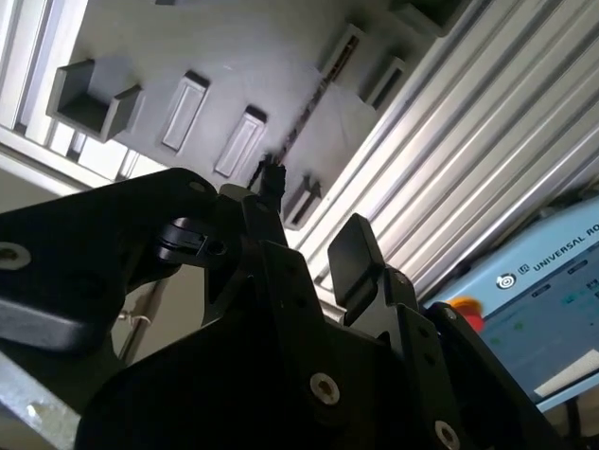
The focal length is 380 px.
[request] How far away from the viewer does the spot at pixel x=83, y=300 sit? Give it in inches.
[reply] 2.5 in.
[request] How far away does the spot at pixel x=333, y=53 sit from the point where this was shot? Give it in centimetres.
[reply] 24.1 cm.
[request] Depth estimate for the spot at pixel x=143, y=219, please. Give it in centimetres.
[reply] 9.0 cm.
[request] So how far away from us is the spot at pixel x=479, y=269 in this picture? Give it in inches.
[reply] 13.0 in.
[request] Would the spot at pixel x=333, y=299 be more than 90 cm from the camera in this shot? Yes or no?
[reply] No.
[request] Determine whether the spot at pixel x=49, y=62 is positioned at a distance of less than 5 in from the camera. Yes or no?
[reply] No.
